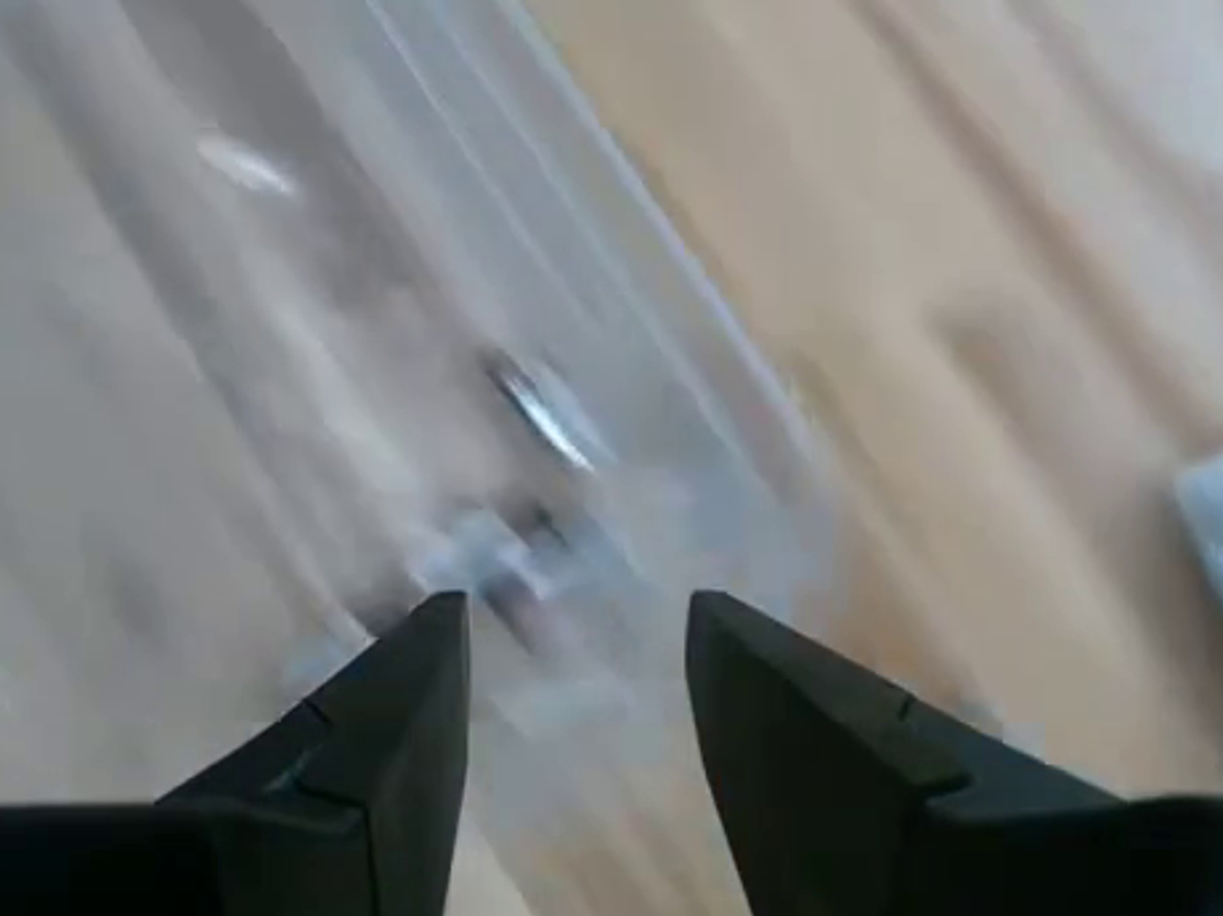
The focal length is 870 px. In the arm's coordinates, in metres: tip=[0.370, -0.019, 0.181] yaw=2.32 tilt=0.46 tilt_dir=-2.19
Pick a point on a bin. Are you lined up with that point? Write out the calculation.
Bin: pixel (571, 651)
Spot straight below the gripper: (596, 584)
Gap right in the picture ≈ -0.008 m
Gap up in the picture ≈ -0.024 m
Picture right, in the arm's axes = (cos(yaw), sin(yaw)) = (cos(2.32), sin(2.32)) = (-0.681, 0.732)
Picture up, in the arm's axes = (-sin(yaw), cos(yaw)) = (-0.732, -0.681)
Move = gap right × picture right + gap up × picture up = -0.008 × (-0.681, 0.732) + (-0.024) × (-0.732, -0.681) = (0.023, 0.010) m
New position = tip + move = (0.370, -0.019) + (0.023, 0.010) = (0.393, -0.009) m
Distance to move = √(0.023² + 0.010²) = 0.025 m
Lined up (within 0.02 m)? 0.025 ≥ 0.02, so no
